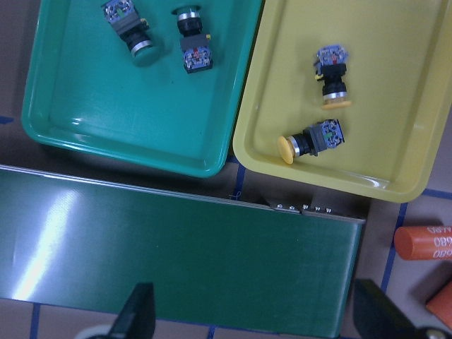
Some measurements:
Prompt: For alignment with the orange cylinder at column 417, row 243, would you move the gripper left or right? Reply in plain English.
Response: Right, that's it.

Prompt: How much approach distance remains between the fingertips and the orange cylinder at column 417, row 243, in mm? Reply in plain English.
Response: Still 264 millimeters.

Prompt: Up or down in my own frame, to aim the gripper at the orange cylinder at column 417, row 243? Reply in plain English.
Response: Move the gripper down.

